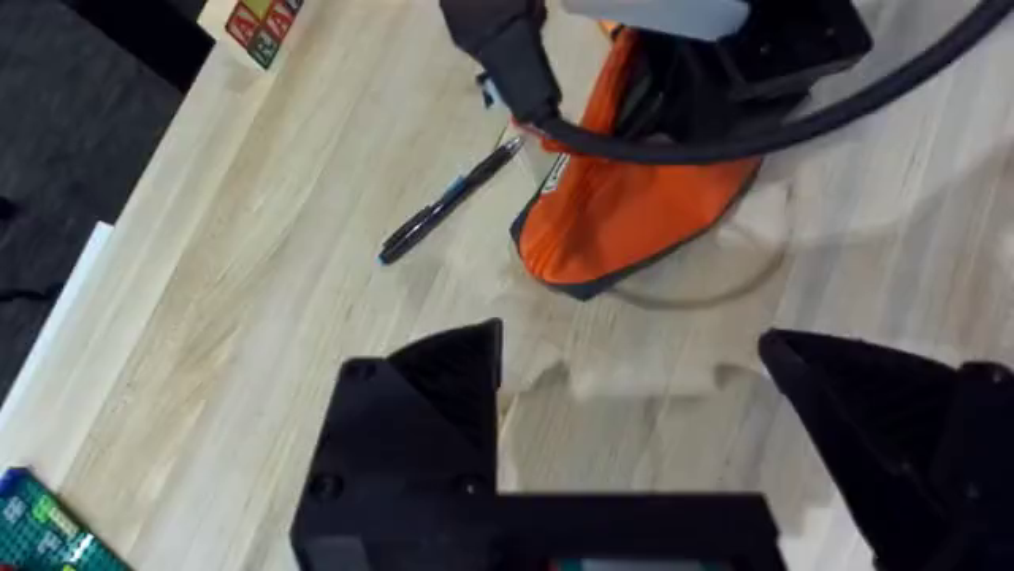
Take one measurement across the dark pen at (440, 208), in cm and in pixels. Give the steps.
True span ≈ 14.1 cm
Edge pixels: (379, 260), (520, 140)
Span in the image = √((520 − 379)² + (260 − 140)²) = 185 px
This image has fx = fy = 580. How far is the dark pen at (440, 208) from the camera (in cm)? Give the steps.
Depth = focal length × true span ÷ span in the image = 580 × 14.1 ÷ 185 = 44.2 cm
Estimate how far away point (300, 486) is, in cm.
41.4
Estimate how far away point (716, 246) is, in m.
0.39
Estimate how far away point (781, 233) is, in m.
0.38
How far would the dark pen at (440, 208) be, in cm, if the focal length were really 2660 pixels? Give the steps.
Depth = focal length × true span ÷ span in the image = 2660 × 14.1 ÷ 185 = 202.7 cm
